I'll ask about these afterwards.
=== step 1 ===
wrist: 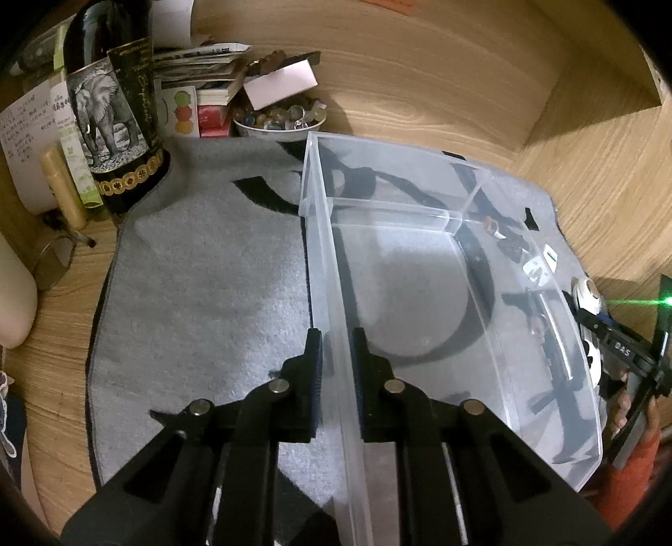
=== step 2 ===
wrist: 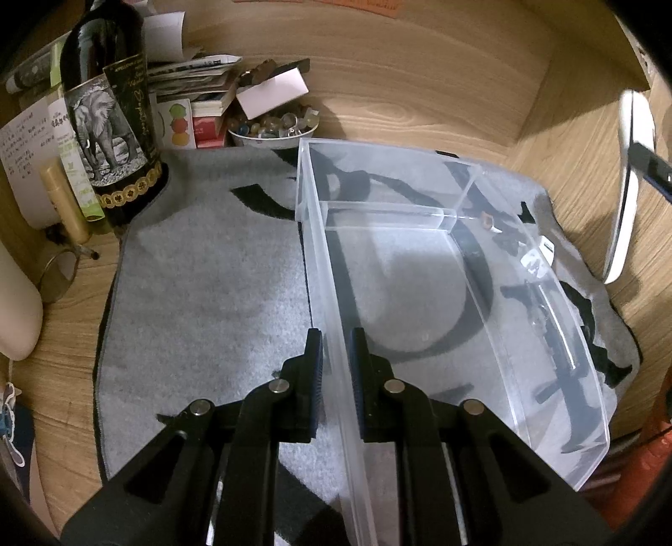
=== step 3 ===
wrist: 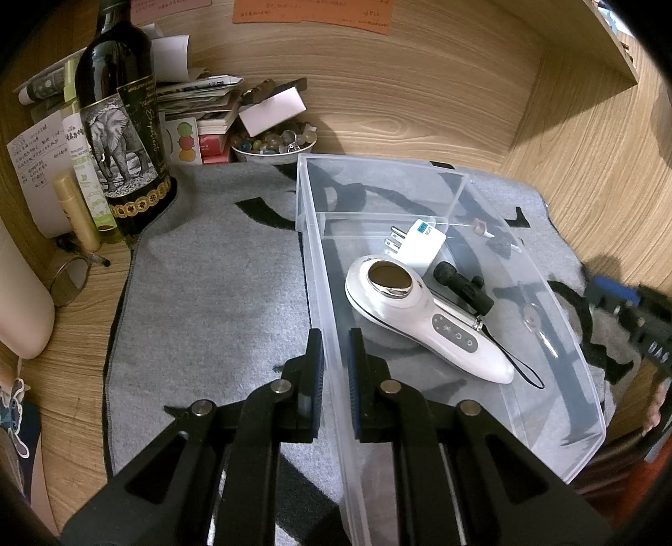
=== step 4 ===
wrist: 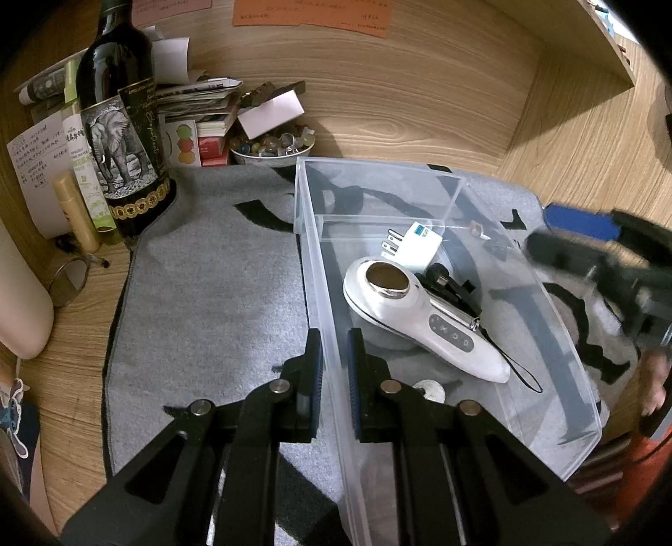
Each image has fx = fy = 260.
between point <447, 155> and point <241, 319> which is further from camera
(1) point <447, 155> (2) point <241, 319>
(1)
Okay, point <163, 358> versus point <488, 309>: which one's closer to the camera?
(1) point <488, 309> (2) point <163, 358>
(2)
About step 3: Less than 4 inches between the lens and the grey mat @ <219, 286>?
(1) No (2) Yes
(1)
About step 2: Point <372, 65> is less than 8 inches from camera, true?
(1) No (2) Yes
(1)
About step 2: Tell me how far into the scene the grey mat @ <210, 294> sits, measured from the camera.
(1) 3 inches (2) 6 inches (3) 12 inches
(2)
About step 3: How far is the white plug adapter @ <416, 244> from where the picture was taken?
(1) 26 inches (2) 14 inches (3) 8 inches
(3)
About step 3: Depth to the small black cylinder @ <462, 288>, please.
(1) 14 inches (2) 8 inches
(2)
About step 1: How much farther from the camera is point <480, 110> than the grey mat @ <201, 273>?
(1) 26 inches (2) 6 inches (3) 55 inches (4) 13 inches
(2)
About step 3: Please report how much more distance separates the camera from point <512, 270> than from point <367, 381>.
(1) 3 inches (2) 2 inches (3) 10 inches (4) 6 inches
(1)
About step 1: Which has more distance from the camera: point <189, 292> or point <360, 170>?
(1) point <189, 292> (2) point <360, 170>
(2)
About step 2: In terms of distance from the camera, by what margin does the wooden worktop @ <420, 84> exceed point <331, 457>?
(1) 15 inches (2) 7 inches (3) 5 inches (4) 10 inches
(2)
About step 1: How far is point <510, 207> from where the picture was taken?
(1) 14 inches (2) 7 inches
(2)
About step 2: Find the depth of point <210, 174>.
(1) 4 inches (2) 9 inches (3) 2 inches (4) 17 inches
(2)
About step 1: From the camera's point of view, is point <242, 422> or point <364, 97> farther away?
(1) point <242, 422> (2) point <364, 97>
(2)
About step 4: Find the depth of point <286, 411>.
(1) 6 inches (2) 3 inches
(2)
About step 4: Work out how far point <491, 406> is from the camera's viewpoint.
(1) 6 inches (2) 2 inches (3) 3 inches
(1)
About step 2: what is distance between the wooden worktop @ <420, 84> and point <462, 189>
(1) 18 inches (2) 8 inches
(2)
